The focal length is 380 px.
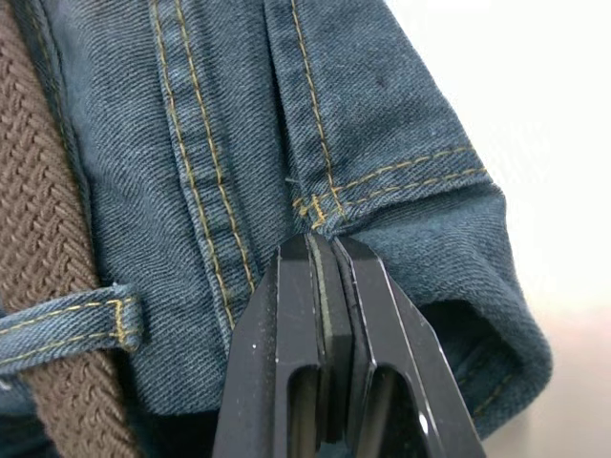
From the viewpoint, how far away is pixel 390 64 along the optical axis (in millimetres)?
101

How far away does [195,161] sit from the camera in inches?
3.71

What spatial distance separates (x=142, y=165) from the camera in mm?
94

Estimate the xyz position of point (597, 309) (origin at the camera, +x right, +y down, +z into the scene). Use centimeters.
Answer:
(6.9, 2.0, 8.5)

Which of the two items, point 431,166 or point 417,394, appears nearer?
point 417,394

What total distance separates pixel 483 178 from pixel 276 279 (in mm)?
60

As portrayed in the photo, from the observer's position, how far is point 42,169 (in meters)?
0.095

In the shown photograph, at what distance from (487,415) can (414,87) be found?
3.20 inches

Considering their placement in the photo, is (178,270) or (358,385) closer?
(358,385)

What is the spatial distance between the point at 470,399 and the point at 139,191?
3.63 inches

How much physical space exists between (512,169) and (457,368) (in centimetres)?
5.2

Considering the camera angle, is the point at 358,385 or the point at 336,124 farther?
the point at 336,124

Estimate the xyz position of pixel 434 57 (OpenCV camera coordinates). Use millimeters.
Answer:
(37, -47, 103)

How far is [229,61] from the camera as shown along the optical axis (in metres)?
0.099

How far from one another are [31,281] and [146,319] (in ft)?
0.095

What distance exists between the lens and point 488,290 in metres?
0.076

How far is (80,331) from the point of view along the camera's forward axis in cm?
8.2

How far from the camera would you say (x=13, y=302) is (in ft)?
0.293

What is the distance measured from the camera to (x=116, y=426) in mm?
78

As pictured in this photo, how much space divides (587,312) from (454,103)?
0.061 meters

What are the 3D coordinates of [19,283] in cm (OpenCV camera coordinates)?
(-6.7, 1.4, 8.9)
